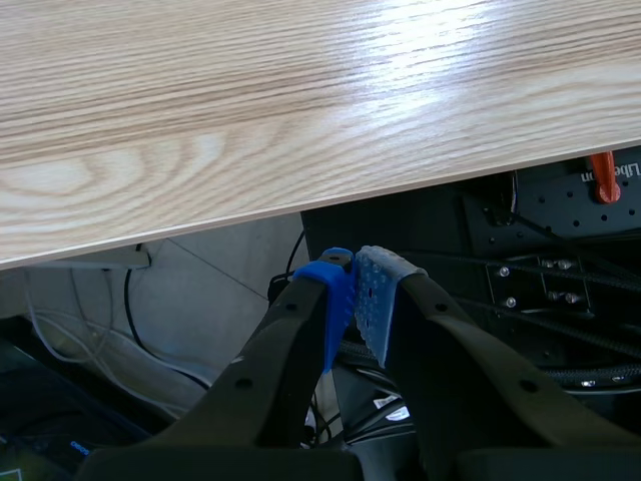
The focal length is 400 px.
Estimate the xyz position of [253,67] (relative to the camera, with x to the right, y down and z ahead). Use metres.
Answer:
(-0.028, -0.073, 0.159)

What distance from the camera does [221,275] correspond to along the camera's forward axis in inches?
34.48

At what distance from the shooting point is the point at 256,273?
88.0cm

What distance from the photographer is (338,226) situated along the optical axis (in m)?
0.394

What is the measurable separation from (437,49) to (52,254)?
17.5 centimetres

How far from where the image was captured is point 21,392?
75.3cm

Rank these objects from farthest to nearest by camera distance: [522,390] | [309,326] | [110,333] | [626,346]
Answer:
[110,333]
[626,346]
[309,326]
[522,390]

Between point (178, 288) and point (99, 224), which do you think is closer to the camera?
point (99, 224)

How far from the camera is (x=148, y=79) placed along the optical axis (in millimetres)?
156

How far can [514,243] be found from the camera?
39.3 centimetres

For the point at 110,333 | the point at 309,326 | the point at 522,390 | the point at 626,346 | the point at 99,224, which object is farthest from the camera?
the point at 110,333

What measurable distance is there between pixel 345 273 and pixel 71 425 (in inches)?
34.44

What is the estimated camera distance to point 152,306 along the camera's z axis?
86.6 cm

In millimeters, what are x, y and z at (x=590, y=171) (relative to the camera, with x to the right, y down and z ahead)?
(273, -79, 398)

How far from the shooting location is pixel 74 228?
15.2cm

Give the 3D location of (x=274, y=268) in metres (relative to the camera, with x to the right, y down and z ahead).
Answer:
(-0.108, 0.043, 0.882)

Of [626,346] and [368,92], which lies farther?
[626,346]

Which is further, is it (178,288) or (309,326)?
(178,288)

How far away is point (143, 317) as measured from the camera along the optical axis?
86.4 cm

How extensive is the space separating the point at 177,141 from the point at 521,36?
150mm

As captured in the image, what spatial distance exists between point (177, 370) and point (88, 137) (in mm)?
809

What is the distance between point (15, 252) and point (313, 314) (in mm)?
131

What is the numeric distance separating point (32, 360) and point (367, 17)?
891mm
